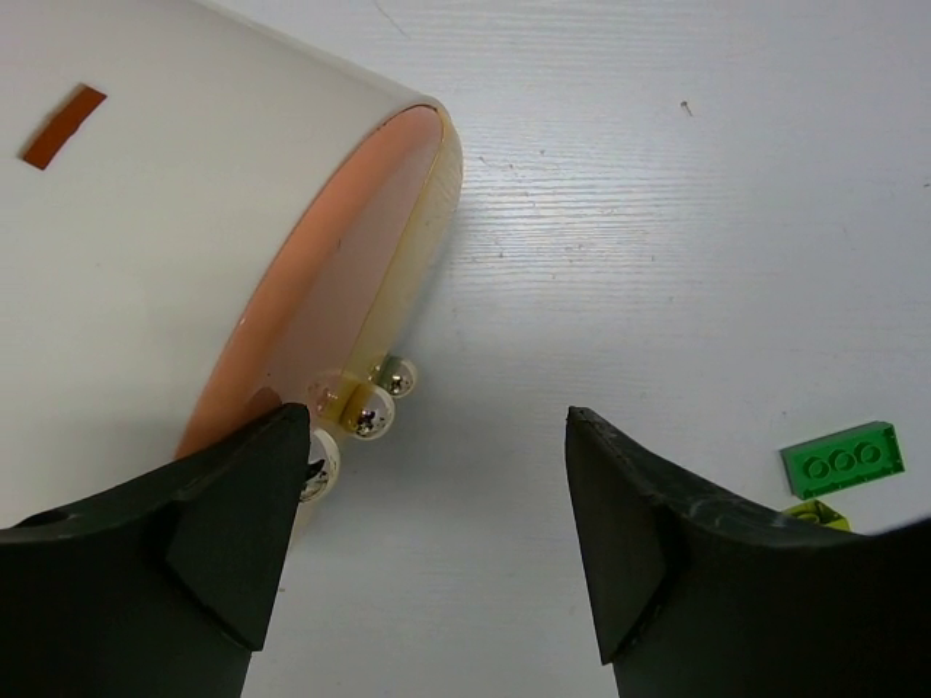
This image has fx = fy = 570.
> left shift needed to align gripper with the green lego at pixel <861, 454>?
No.
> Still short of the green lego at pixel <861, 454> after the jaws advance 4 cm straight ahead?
Yes.
